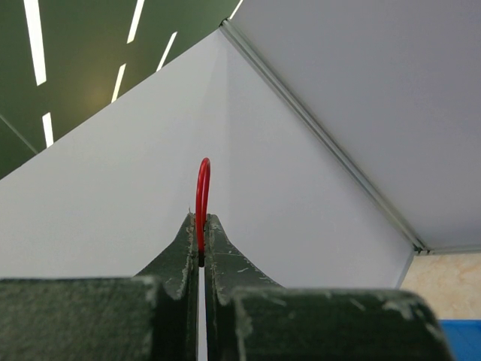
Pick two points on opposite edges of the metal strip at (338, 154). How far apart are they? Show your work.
Actual size ≈ 96.7 cm
Edges: (222, 22), (423, 250)
Apparent size = sqrt((423 - 222)^2 + (250 - 22)^2) = 304 px
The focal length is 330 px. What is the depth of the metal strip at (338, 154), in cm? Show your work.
Distance from the camera = focal length * actual size / apparent size = 330 * 96.7 / 304 = 105.0 cm
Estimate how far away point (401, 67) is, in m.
0.75
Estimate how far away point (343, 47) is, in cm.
81.3
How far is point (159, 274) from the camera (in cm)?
8.1
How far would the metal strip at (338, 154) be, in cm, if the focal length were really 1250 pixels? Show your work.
Distance from the camera = focal length * actual size / apparent size = 1250 * 96.7 / 304 = 397.6 cm
